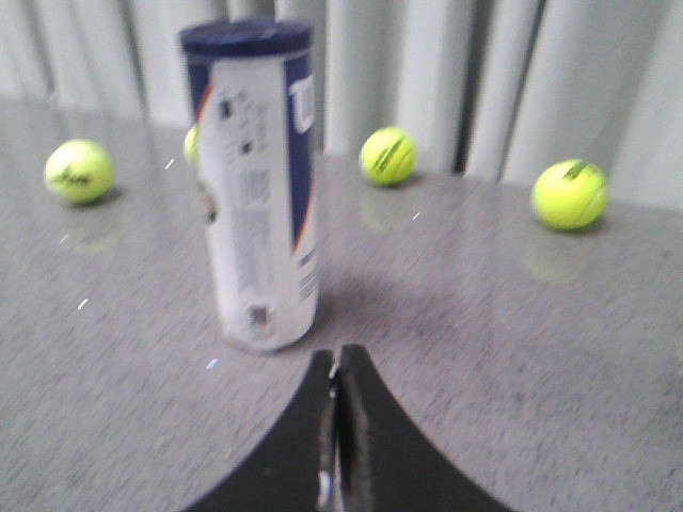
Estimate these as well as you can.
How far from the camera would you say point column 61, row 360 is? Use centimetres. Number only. 37.7
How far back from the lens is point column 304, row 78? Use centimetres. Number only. 29.4
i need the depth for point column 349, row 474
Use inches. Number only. 3.5
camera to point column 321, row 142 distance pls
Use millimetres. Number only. 792
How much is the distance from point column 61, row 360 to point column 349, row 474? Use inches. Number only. 14.0
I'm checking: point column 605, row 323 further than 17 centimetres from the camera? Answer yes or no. yes
